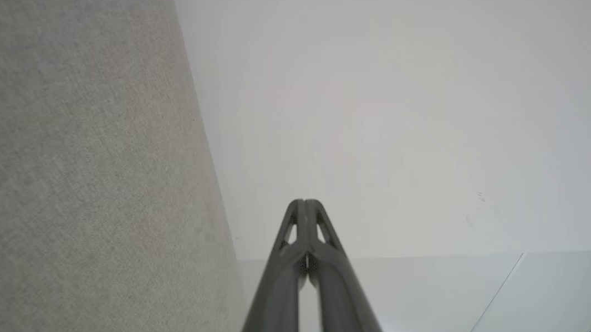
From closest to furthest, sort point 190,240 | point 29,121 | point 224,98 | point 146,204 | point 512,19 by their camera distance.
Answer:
point 29,121, point 146,204, point 190,240, point 512,19, point 224,98

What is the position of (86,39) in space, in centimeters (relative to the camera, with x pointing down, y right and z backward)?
(-8.3, -13.7, -17.8)

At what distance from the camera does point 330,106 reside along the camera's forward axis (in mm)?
561

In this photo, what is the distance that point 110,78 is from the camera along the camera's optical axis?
0.201 metres

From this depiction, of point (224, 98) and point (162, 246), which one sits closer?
point (162, 246)

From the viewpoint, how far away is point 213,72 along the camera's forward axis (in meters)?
0.542

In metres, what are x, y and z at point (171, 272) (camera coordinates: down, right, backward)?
(0.106, -0.124, -0.276)

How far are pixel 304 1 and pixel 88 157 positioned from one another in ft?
1.402

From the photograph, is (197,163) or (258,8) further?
(258,8)

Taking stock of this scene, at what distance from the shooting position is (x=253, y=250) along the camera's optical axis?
840 mm

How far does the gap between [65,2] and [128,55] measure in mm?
60

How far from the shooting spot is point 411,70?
19.34 inches

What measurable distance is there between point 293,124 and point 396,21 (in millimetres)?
276

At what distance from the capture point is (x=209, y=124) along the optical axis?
1.976 feet

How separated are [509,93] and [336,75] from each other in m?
0.322

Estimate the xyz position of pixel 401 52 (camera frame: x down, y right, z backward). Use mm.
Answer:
(-204, 189, -479)

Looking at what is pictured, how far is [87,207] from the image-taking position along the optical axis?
0.177 metres

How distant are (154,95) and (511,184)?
0.708 m

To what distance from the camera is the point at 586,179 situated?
56.7cm

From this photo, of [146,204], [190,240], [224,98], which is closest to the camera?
[146,204]

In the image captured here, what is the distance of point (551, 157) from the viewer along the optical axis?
0.538 m

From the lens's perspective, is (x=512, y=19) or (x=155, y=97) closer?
(x=155, y=97)

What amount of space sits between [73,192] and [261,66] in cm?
42.8
